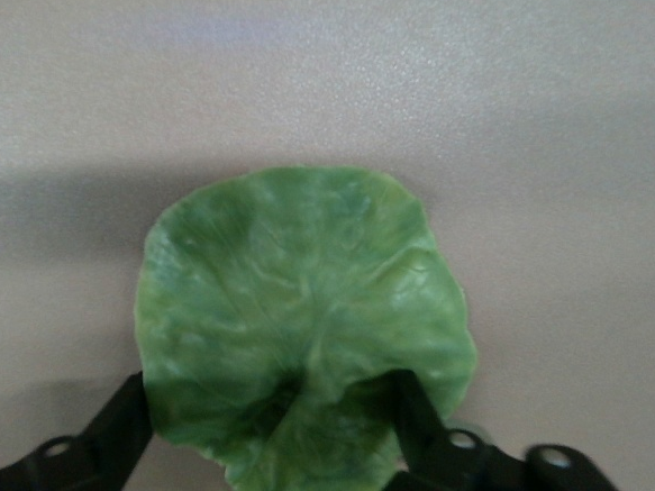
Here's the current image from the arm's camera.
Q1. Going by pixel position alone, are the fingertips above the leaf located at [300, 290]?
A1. no

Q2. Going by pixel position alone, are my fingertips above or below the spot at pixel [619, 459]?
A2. above

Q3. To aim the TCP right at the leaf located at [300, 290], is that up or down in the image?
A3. up

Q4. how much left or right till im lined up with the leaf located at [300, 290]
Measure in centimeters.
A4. right by 1.0

